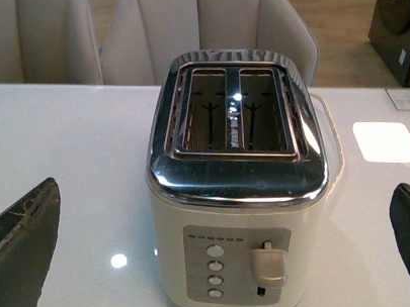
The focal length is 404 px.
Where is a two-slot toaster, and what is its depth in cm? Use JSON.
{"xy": [237, 207], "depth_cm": 29.8}
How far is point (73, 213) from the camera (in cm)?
53.0
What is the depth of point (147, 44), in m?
0.929
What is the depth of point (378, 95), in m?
0.752
